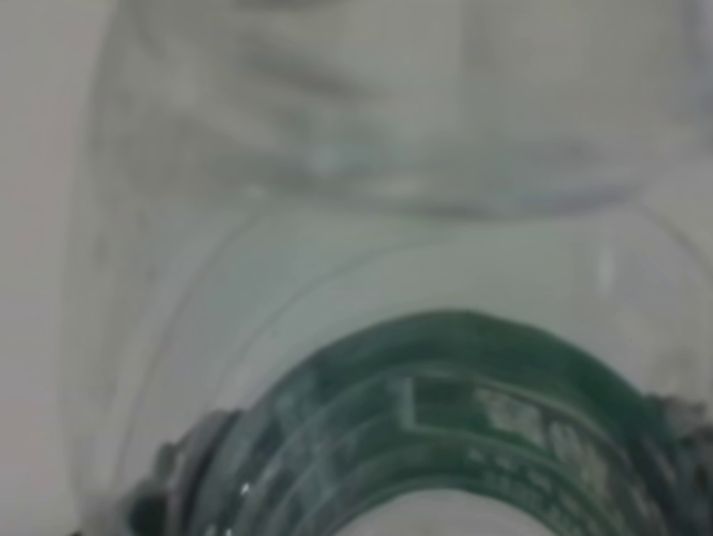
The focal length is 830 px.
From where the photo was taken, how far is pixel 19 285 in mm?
201

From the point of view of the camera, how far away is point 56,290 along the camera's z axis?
0.657ft

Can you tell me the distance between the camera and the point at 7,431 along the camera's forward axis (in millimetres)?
171

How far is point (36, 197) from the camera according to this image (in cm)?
22.4

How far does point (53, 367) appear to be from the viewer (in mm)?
183

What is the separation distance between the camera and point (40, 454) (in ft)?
0.550

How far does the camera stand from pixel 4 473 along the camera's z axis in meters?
0.165
